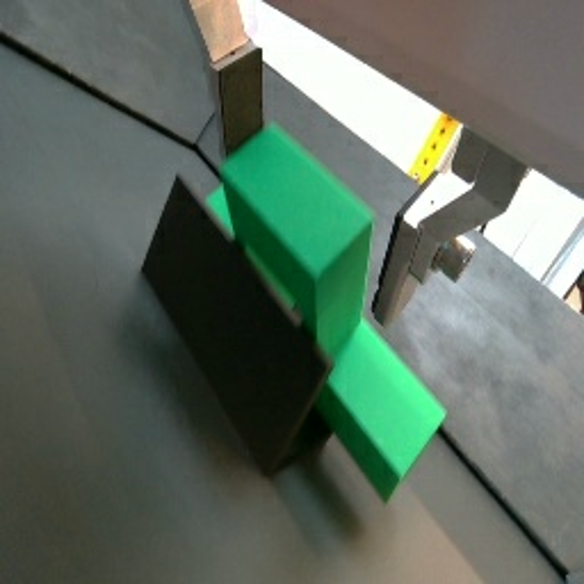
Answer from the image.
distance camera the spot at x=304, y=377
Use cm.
Around 14.7 cm
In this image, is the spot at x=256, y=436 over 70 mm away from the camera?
Yep
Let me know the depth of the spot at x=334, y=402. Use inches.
Around 6.7 in
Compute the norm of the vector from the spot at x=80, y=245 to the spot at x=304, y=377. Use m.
Around 0.133 m
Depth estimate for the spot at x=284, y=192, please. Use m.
Around 0.142 m
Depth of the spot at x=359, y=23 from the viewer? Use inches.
Around 2.8 in
